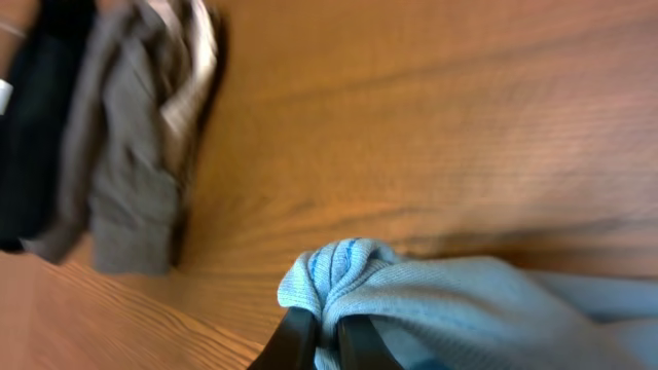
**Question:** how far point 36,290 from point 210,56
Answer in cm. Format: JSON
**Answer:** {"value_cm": 61.5}

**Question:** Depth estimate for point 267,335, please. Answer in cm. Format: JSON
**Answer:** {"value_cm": 26.4}

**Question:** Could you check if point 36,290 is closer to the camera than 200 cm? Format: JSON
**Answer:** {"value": true}

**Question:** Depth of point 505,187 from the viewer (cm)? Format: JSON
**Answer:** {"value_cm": 17.9}

